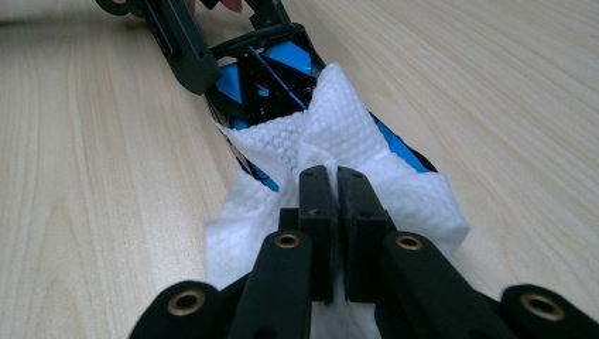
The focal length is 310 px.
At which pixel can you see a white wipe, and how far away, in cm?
[332,141], 11.2 cm

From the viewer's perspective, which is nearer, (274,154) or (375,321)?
(375,321)

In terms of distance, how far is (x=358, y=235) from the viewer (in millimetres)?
72

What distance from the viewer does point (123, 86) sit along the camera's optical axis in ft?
0.663

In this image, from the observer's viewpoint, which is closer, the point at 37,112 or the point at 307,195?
the point at 307,195

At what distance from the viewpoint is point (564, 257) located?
0.125 metres

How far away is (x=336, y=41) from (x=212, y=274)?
0.184 meters

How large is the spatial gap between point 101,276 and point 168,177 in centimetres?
5.3

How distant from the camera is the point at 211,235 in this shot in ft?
0.386

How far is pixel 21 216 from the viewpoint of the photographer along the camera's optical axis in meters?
0.146

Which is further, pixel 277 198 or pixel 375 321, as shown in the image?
pixel 277 198

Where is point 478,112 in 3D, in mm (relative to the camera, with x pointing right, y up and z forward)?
(104, 34, 176)

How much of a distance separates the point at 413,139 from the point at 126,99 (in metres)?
0.176

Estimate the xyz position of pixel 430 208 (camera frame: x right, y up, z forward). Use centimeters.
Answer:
(4.0, -1.1, 9.3)

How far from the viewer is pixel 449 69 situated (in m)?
0.199

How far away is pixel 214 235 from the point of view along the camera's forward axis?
0.115 meters

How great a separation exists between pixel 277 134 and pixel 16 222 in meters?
0.132

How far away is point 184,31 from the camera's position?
13.4 centimetres
